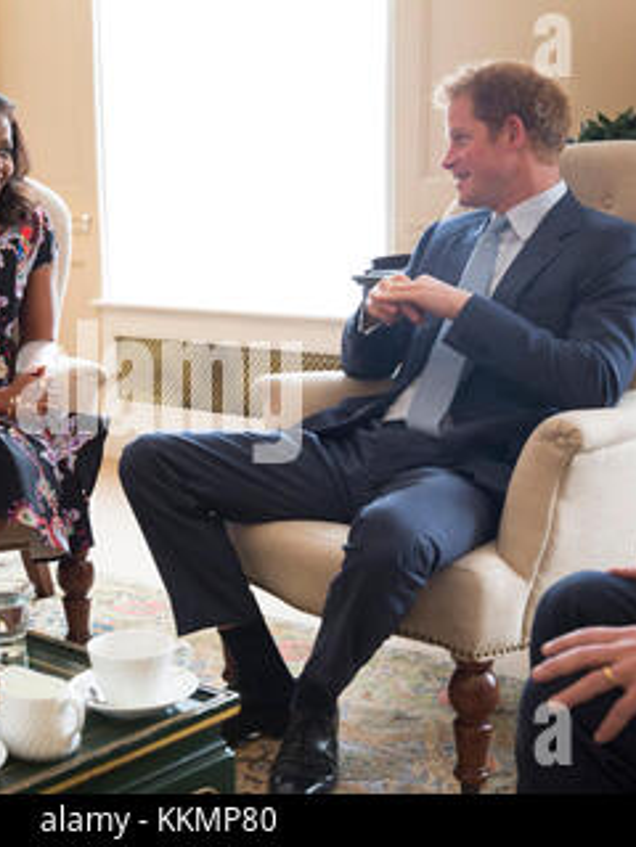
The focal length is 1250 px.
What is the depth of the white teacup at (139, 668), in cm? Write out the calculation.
Edges: (89, 673), (193, 673)
Real span ≈ 11.7 cm
Span in the image = 193 - 89 = 104 px
Distance = focal length × real span / span in the image = 1250 × 11.7 / 104 = 140.6 cm
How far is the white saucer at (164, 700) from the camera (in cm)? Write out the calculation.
Edges: (72, 688), (199, 685)
Real span ≈ 14.4 cm
Span in the image = √((199 - 72)² + (688 - 685)²) = 127 px
Distance = focal length × real span / span in the image = 1250 × 14.4 / 127 = 141.7 cm
